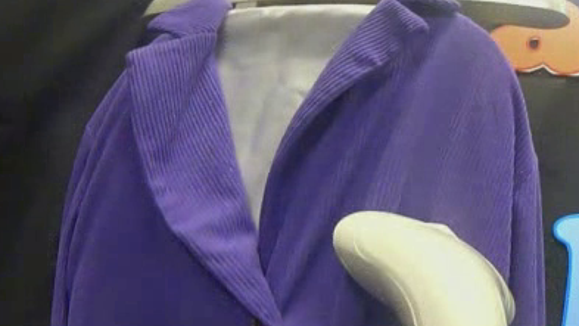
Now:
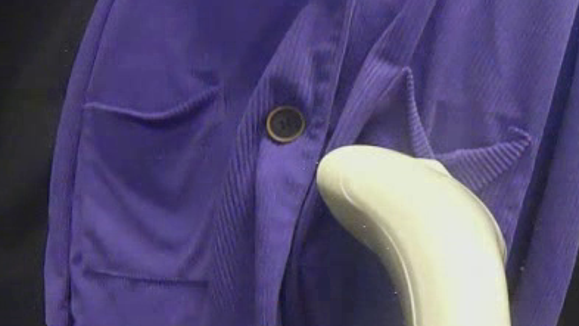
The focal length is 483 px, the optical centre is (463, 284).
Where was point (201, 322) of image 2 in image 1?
out of view
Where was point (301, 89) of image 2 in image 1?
out of view
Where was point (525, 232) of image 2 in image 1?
out of view
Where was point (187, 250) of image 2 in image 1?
out of view
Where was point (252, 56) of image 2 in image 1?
out of view
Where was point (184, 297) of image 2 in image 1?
out of view
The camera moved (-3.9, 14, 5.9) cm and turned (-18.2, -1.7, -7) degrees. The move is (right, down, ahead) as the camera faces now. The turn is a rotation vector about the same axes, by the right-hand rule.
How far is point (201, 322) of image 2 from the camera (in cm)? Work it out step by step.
Same point in image 1: out of view, so can't triangulate
Depth by eye ≈ 27.6 cm
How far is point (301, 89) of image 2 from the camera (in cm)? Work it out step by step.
Same point in image 1: out of view, so can't triangulate
Depth by eye ≈ 22.6 cm
